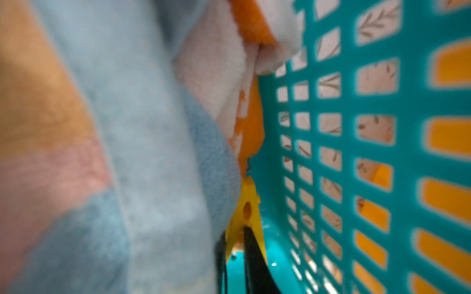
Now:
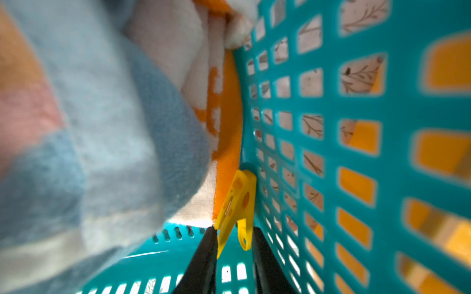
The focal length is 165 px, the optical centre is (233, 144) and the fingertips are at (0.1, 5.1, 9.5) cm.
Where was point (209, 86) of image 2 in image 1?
[237, 112]
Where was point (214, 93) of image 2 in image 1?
[238, 118]
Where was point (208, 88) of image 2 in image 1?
[236, 114]
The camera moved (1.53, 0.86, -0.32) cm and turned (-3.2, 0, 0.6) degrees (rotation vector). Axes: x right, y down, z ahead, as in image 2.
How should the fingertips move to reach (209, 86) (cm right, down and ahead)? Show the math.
Same point in image 1: (237, 112)
Lens distortion: small
Without the rotation = (237, 112) rotated by (3.2, 0, -0.6) degrees = (237, 102)
Parallax in x = 237 − 209 = 28 px
Pixels from centre = 237 − 233 = 4 px
Depth = (focal length × move right − pixels from centre × move ahead) ÷ parallax = (165 × 1.53 − 4 × (-0.32)) ÷ 28 = (252.45 − (-1.28)) ÷ 28 = 253.73 ÷ 28 = 9.1 cm
Right of the camera ≈ -1.3 cm
Down from the camera ≈ -3.0 cm
Offset = (right, down, depth) − fingertips = (-1.3, -3.0, 9.1) − (0.1, 5.1, 9.5) = (-1.4, -8.1, -0.4) cm
If I closed now, would that point be between the fingertips? no
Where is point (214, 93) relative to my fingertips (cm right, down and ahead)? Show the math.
Same point in image 1: (238, 118)
Lens distortion: small
Without the rotation = (238, 118) rotated by (3.2, 0, -0.6) degrees = (238, 108)
Parallax in x = 238 − 214 = 24 px
Pixels from centre = 238 − 233 = 5 px
Depth = (focal length × move right − pixels from centre × move ahead) ÷ parallax = (165 × 1.53 − 5 × (-0.32)) ÷ 24 = (252.45 − (-1.6)) ÷ 24 = 254.05 ÷ 24 = 10.6 cm
Right of the camera ≈ -1.3 cm
Down from the camera ≈ -3.0 cm
Offset = (right, down, depth) − fingertips = (-1.3, -3.0, 10.6) − (0.1, 5.1, 9.5) = (-1.4, -8.1, 1.1) cm
If I closed now, would that point be between the fingertips? no
